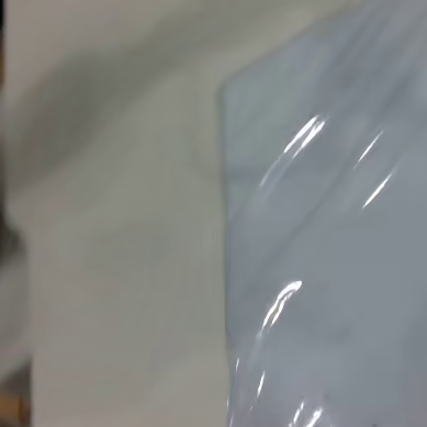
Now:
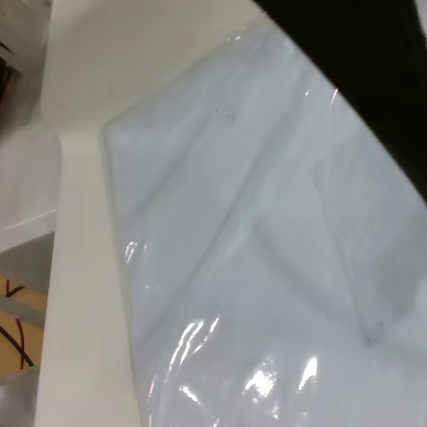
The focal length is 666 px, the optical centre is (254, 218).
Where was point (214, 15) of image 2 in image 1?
[138, 95]
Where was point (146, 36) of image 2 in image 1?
[87, 127]
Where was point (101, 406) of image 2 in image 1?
out of view
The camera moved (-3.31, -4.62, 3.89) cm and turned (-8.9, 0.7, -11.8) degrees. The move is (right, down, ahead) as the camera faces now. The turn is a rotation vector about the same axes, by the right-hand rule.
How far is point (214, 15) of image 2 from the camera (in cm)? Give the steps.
Same point in image 1: (138, 95)
Lens distortion: small
Corrected for the turn = (138, 95) rotated by (8.9, -0.7, 11.8) degrees = (164, -39)
Parallax in y = -39 - 15 = -54 px
Pixels from centre = -39 - 218 = -257 px
Depth = (focal length × move down - pixels from centre × move ahead) / parallax = (666 × (-4.62) - (-257) × 3.89) / (-54) = (-3076.92 - (-999.73)) / (-54) = -2077.19 / (-54) = 38.5 cm
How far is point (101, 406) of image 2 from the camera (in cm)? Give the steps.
Same point in image 1: out of view, so can't triangulate
Estimated depth ≈ 30.2 cm
